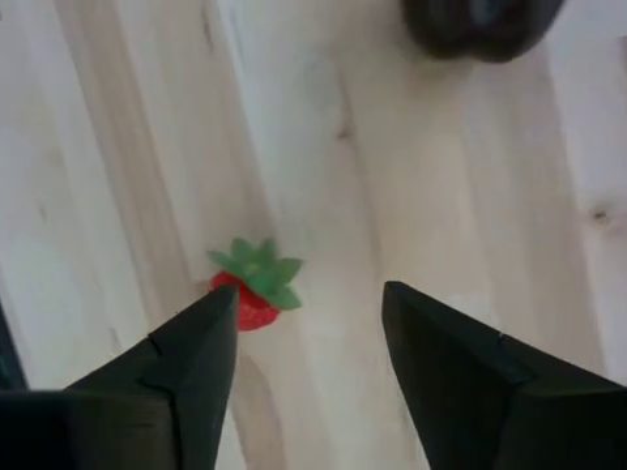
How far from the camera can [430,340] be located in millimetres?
82

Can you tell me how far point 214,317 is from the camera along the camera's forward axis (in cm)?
8.1

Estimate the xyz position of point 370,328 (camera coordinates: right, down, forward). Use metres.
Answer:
(0.027, 0.045, 0.207)

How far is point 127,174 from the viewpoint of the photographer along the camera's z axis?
195 mm

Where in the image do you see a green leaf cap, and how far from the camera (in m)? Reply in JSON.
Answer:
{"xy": [255, 290], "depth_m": 0.196}

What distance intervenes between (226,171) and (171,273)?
56 millimetres

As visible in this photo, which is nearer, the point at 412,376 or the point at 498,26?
the point at 412,376

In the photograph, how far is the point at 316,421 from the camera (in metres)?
0.21

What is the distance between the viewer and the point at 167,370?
6.2cm

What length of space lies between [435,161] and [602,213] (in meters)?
0.08

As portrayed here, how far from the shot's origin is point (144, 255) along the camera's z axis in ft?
0.66

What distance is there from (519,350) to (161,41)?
188 mm

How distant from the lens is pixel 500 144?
19.7 centimetres

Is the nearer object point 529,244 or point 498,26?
point 498,26

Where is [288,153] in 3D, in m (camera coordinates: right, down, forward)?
(-0.012, -0.037, 0.195)

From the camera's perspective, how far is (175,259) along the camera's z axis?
0.20m

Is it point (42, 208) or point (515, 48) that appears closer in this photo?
point (515, 48)

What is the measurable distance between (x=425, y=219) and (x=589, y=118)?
0.08m
